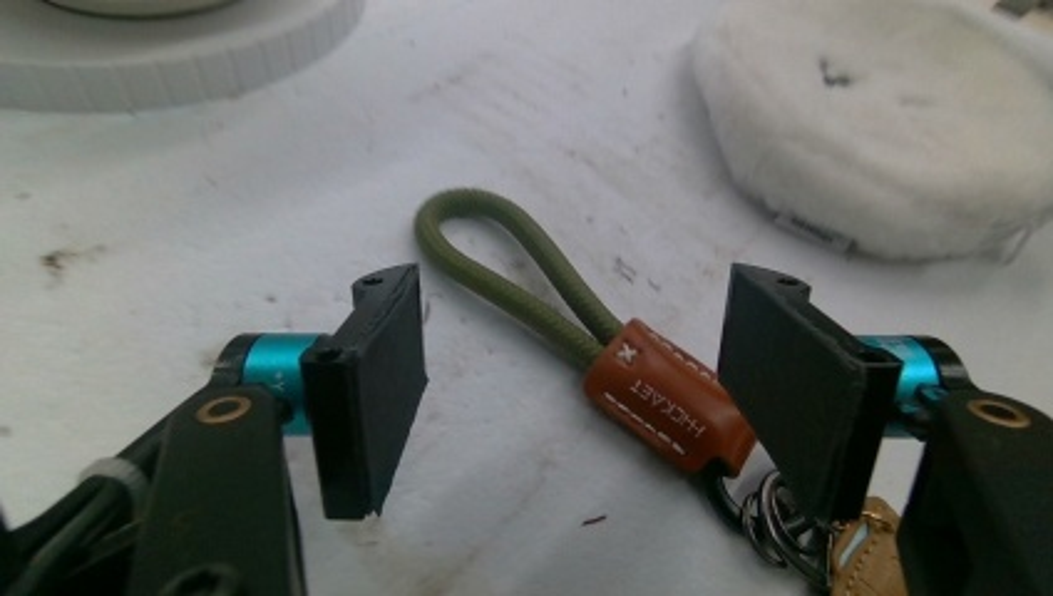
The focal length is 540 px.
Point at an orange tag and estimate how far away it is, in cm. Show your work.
Location: (651, 386)
Edges: (606, 351), (746, 458)
Span in pixels = √((746 - 606)² + (458 - 351)²) = 176 px
True span ≈ 3.9 cm
Distance = focal length × true span / span in pixels = 540 × 3.9 / 176 = 12.0 cm
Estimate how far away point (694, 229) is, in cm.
17.6
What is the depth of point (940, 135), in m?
0.178
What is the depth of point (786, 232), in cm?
18.3
